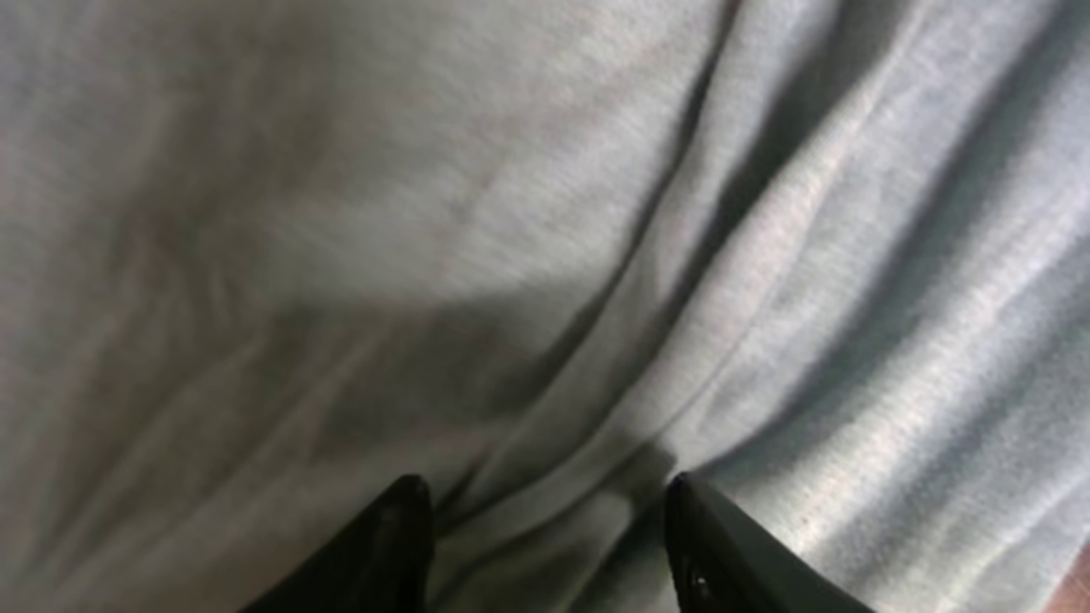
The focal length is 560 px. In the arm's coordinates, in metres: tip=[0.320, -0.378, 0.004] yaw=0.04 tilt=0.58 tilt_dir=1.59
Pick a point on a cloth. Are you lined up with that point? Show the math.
Cloth: pixel (542, 252)
Where the gripper would land: (544, 491)
Gap right in the image ~ -0.001 m
Gap up in the image ~ 0.046 m
Image right, in the arm's axes = (cos(yaw), sin(yaw)) = (cos(0.04), sin(0.04)) = (0.999, 0.040)
Image up, in the arm's axes = (-sin(yaw), cos(yaw)) = (-0.040, 0.999)
Move = gap right * image right + gap up * image up = -0.001 * (0.999, 0.040) + 0.046 * (-0.040, 0.999) = (-0.003, 0.046) m
Goal = tip + move = (0.320, -0.378) + (-0.003, 0.046) = (0.317, -0.332) m
Length of the move = sqrt((-0.003)**2 + 0.046**2) = 0.046 m
Lined up (within 0.02 m)? 0.046 >= 0.02, so no
